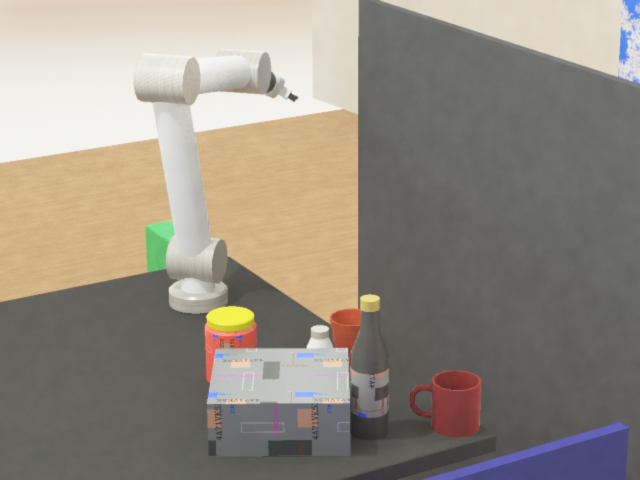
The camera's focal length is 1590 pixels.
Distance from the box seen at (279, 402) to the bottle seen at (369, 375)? roughly 0.15 meters
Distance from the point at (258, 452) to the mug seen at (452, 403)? roughly 0.32 meters
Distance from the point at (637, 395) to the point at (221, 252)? roughly 0.83 meters
